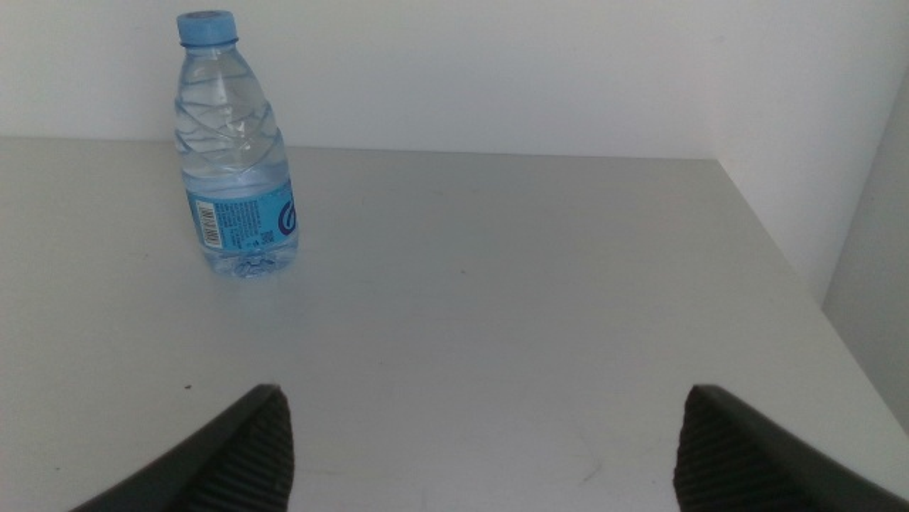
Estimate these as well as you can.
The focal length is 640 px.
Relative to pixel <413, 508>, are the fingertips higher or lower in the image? The fingertips are higher in the image.
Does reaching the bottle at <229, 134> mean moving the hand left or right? Hmm, left.
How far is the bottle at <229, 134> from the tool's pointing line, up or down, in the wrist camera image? 0.3 inches up in the tool frame.
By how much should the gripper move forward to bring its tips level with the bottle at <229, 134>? 11.3 inches.
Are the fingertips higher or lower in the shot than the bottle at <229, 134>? In the shot, the fingertips appear lower than the bottle at <229, 134>.
